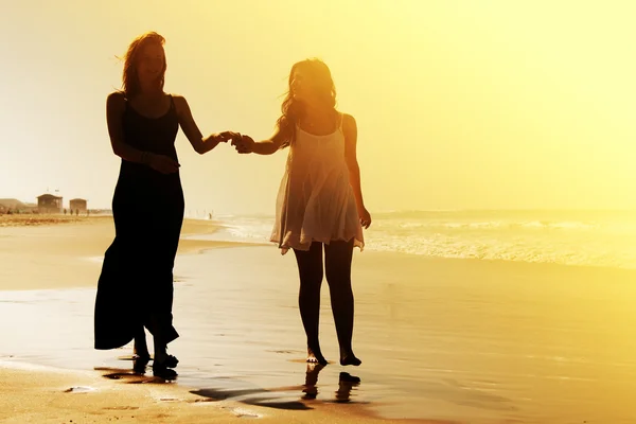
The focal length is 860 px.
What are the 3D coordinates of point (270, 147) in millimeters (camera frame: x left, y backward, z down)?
(316, -5738, -430)

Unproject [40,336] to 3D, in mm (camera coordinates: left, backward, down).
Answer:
(2058, -6359, 925)

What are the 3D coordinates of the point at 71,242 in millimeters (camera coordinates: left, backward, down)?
(6699, -23281, 821)

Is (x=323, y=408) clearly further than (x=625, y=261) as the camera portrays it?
No

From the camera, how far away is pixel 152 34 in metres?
5.52

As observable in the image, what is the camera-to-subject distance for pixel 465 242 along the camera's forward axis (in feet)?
78.4

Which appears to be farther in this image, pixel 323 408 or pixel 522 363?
pixel 522 363

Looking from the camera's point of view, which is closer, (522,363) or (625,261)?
(522,363)

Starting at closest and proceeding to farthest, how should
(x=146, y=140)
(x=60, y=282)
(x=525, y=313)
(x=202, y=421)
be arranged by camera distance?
(x=202, y=421)
(x=146, y=140)
(x=525, y=313)
(x=60, y=282)

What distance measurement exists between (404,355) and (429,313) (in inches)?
103

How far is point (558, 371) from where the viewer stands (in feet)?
17.6

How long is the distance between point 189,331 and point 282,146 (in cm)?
196

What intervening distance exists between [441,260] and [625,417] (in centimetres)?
1358

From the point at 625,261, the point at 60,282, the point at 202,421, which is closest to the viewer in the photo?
the point at 202,421

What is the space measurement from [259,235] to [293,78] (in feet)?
91.2

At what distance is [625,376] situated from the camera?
5.21m

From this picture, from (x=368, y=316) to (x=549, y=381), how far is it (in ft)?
10.8

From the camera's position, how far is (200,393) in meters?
4.41

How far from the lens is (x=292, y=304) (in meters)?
9.00

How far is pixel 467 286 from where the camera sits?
11586 mm

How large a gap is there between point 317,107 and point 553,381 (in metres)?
2.32

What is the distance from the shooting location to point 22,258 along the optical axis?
1547 centimetres

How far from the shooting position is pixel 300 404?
4.16 metres
